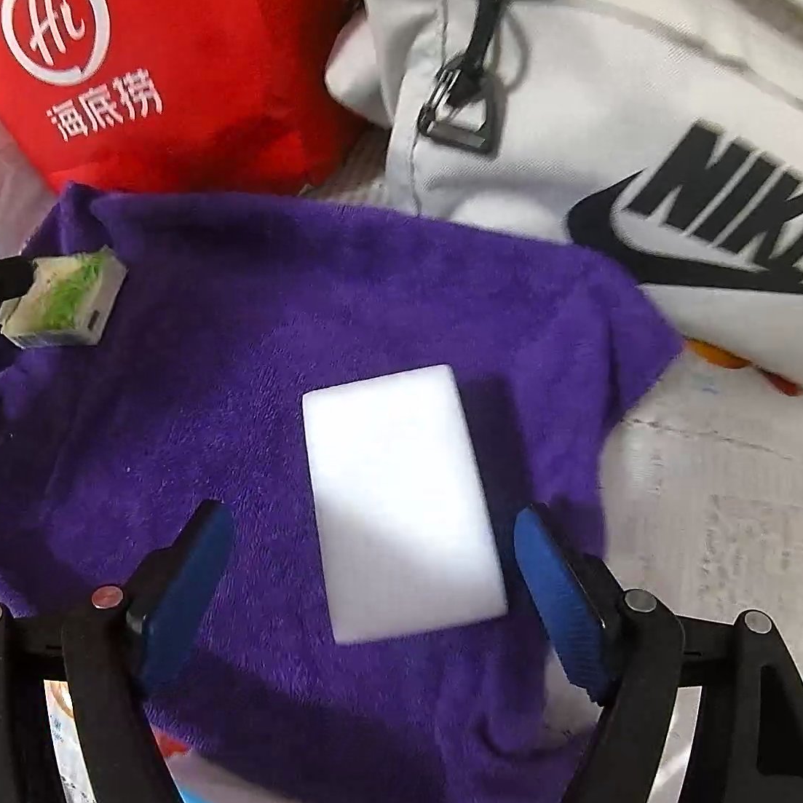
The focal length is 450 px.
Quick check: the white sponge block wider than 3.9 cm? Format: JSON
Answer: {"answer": true}
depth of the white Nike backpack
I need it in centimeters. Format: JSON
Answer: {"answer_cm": 10.0}
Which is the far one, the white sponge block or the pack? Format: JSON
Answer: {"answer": "pack"}
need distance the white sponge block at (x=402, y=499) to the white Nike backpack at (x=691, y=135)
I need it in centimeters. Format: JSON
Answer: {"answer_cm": 15.0}
